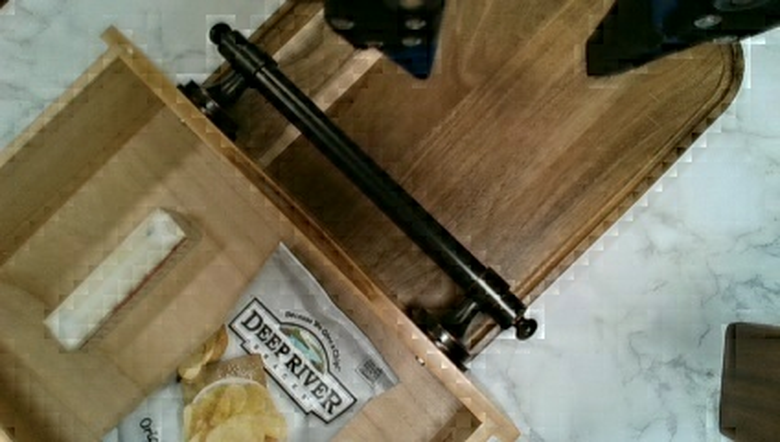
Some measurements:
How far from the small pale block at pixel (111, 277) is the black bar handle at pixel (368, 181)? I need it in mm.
195
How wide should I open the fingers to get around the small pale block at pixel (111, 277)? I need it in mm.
29
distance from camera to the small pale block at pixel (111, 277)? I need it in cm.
40.1
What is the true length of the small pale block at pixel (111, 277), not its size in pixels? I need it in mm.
113
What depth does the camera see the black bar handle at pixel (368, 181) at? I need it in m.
0.379
